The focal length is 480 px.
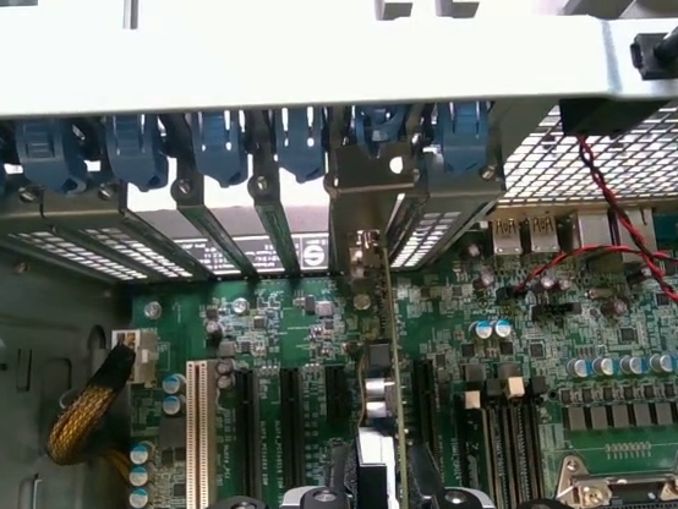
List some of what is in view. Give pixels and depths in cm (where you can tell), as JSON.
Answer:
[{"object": "blue latches", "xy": [213, 142], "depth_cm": 11.7}, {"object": "gpu", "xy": [384, 382]}, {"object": "motherboard", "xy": [537, 332], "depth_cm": 23.0}]

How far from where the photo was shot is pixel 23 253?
0.527 feet

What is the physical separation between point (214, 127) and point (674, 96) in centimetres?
9.7

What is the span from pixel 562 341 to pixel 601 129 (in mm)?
144

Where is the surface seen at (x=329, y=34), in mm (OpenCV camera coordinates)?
(-2, -41, 92)

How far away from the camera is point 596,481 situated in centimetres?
21.2

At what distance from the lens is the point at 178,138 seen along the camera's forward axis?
0.12m

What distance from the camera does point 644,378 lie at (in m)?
0.23

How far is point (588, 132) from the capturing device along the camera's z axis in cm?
11.5

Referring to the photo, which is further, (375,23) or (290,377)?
(290,377)

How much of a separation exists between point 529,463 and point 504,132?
15.5cm

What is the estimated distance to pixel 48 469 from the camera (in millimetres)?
167

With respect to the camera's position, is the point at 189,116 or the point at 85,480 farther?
the point at 85,480

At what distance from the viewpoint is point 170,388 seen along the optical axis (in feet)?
0.71

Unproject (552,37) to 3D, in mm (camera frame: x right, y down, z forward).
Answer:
(41, -41, 93)

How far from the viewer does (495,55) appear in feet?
0.30

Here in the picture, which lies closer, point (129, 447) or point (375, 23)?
point (375, 23)
